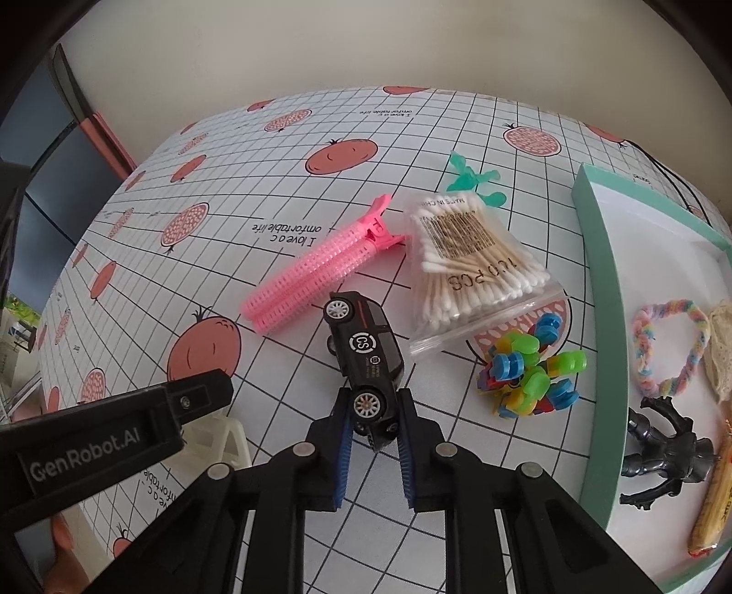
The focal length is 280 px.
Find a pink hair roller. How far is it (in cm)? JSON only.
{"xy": [316, 270], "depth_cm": 14.7}
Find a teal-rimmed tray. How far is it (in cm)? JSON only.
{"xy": [600, 293], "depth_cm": 12.4}
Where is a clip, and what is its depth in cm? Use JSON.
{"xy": [227, 439], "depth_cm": 12.4}
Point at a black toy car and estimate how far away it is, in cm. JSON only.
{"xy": [366, 347], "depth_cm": 11.8}
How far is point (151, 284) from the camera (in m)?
0.215
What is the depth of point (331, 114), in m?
0.294
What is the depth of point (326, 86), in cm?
39.7
